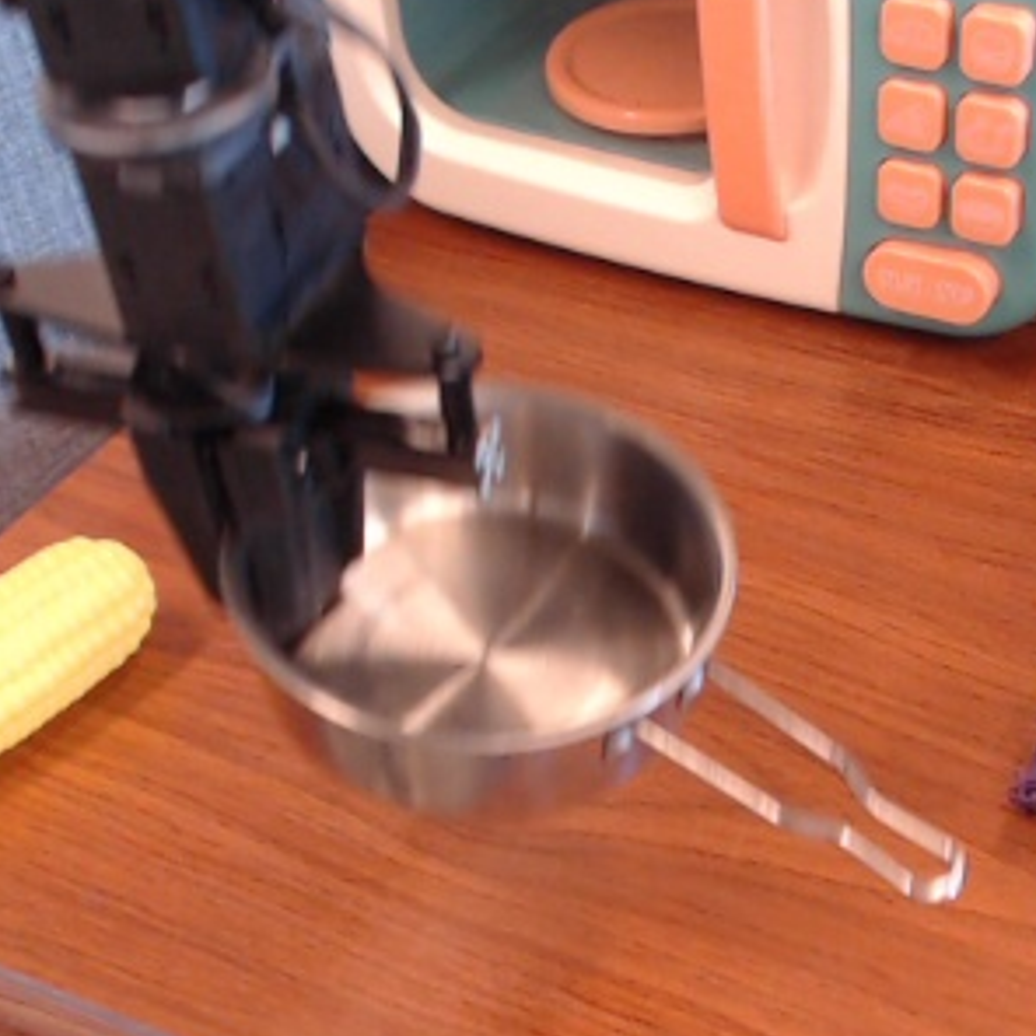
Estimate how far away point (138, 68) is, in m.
0.34
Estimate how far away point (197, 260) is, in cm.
36.7
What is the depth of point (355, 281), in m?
0.39
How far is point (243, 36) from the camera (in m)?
0.36
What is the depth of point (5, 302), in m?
0.40
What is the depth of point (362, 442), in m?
0.39
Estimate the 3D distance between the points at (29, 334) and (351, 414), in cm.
6.7
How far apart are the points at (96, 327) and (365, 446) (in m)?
0.05
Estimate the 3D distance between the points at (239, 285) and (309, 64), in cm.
4.2
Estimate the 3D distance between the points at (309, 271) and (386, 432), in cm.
3.2
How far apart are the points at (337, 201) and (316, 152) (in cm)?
1.2
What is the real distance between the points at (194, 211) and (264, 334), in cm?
2.5
